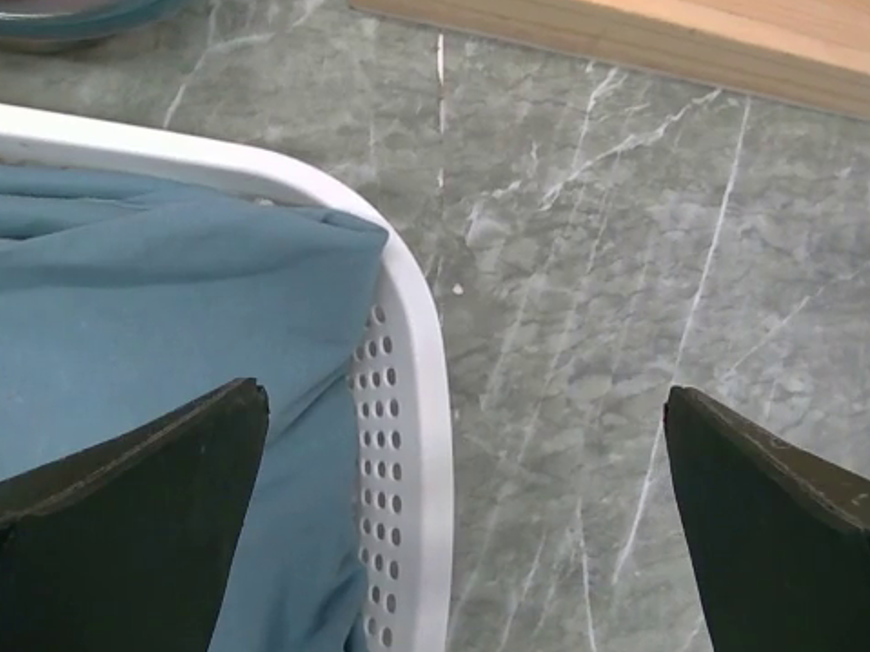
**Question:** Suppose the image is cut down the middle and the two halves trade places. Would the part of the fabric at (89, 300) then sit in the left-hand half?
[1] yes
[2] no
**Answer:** [2] no

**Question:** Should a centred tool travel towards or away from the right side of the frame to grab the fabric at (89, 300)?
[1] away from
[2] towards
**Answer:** [1] away from

